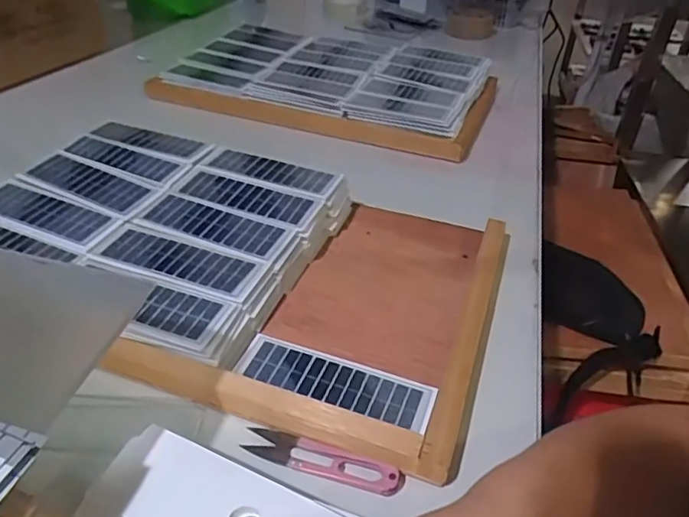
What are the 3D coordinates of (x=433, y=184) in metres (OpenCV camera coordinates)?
(0.117, -0.097, 0.744)

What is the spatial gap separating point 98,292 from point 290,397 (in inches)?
6.00

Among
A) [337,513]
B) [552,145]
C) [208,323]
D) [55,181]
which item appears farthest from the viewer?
[552,145]

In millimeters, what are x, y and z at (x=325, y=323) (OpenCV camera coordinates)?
(-15, 53, 468)

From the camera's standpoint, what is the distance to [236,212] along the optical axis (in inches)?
20.61

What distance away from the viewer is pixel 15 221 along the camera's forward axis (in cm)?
49.0

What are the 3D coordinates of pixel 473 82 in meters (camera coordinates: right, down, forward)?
(0.189, -0.259, 0.832)

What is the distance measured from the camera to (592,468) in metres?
0.306

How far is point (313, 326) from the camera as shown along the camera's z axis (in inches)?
18.15

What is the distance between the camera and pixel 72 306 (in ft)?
1.265

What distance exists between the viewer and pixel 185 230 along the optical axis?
19.75 inches

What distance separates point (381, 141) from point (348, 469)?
488mm

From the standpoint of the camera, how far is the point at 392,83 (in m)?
0.839

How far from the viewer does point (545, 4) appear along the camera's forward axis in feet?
3.932

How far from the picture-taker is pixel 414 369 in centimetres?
43.0

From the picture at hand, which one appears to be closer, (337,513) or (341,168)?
(337,513)

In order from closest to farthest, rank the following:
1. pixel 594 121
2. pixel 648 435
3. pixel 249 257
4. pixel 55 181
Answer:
pixel 648 435 < pixel 249 257 < pixel 55 181 < pixel 594 121

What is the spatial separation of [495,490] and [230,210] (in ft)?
1.162

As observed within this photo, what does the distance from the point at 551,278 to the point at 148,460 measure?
63.7 cm

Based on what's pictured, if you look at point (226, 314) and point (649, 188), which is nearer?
point (226, 314)

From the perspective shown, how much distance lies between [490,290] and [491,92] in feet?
1.628

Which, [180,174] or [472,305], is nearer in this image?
[472,305]

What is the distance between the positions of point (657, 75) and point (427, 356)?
4.353 feet
